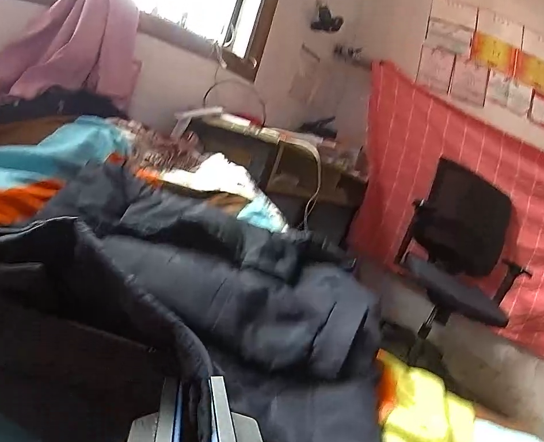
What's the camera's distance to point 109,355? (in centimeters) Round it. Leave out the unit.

10

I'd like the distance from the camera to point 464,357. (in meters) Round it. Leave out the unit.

1.59

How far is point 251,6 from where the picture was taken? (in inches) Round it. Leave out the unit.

51

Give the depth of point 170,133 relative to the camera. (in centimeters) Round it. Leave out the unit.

112

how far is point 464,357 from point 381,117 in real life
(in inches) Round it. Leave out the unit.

51

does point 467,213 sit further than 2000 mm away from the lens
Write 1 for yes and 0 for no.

0

